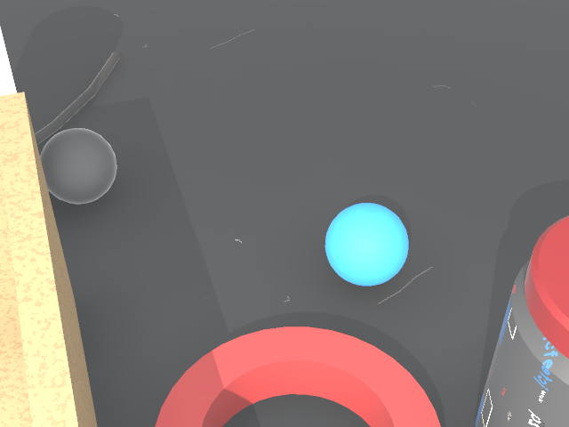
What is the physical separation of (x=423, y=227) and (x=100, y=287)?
168mm

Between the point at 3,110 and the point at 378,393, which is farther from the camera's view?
the point at 378,393

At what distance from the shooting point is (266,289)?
41.7 centimetres

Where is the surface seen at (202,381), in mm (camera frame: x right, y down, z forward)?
(-33, 68, 349)

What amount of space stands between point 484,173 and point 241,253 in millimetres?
148

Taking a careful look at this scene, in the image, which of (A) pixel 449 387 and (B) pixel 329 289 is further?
(B) pixel 329 289

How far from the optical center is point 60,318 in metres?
0.25

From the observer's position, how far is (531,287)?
0.28 meters

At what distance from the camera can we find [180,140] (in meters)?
0.50

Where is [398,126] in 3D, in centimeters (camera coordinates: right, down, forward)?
(6.8, -5.2, 51.2)

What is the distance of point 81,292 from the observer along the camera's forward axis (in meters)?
0.41

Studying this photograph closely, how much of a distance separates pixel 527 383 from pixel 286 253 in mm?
170

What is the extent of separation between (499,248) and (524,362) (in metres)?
0.16

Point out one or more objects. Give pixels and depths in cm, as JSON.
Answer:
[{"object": "ball", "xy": [366, 244], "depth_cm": 39.2}]

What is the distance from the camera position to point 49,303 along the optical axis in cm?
25.3

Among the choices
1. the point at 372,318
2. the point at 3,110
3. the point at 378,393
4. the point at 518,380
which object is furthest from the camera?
the point at 372,318

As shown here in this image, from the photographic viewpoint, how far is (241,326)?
40.0 centimetres

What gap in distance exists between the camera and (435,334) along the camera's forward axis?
398 millimetres
